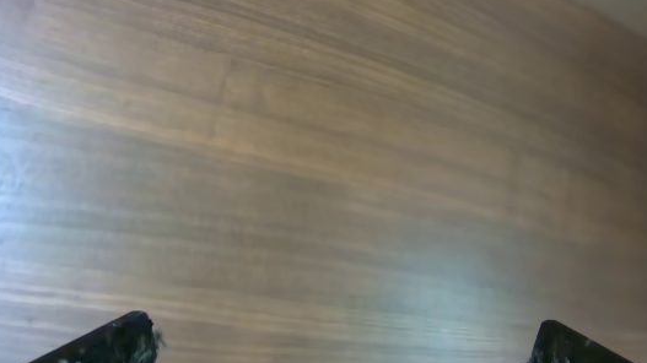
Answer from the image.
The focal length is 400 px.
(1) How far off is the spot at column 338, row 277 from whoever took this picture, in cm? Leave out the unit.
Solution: 39.8
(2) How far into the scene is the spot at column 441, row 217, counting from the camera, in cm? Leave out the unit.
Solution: 45.4
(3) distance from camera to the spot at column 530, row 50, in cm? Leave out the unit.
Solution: 56.0
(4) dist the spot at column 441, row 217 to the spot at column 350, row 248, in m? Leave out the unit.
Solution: 0.121
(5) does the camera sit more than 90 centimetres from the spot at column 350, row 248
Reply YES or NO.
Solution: NO.
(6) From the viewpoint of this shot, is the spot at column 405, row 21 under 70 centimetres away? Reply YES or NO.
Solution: YES.
